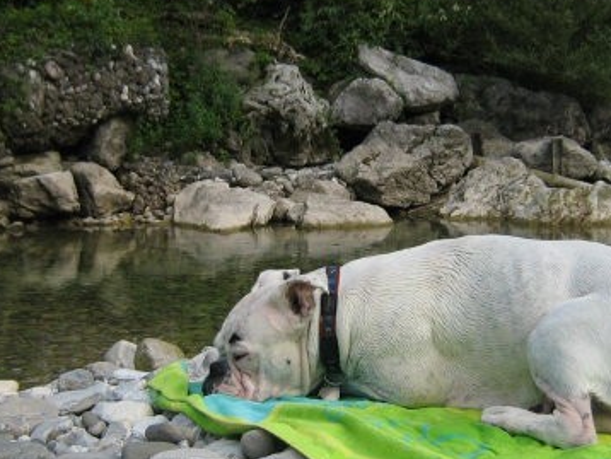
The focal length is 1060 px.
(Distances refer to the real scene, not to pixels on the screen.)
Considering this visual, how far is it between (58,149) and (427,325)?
13.3 m

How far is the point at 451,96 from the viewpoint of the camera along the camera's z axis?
2009 cm

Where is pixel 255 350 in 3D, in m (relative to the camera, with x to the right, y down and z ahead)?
(-0.25, 0.60, 5.22)

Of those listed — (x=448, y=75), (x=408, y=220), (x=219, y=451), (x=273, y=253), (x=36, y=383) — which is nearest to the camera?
(x=219, y=451)

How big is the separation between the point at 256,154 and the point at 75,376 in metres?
12.3

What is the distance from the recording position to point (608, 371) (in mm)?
4618

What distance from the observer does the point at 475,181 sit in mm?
17285

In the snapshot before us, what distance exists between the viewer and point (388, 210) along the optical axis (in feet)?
57.0

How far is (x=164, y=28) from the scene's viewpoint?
19.9 metres

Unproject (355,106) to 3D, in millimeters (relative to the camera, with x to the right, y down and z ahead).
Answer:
(913, -2224, 19199)

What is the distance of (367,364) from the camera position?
525 centimetres

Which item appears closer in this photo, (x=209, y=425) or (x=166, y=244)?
(x=209, y=425)

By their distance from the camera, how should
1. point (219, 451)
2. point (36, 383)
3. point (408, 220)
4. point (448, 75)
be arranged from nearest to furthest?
point (219, 451) → point (36, 383) → point (408, 220) → point (448, 75)

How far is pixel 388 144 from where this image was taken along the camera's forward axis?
1800 cm

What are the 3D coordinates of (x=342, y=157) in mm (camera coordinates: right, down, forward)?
(648, -1261, 18651)

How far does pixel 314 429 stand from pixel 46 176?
12270mm

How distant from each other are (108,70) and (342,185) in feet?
13.9

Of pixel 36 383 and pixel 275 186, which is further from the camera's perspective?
pixel 275 186

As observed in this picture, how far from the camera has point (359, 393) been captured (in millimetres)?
5357

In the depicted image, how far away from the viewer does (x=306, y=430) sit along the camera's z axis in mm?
4591

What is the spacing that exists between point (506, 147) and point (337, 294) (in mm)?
14855

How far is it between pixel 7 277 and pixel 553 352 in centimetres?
812

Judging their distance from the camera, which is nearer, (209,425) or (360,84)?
(209,425)
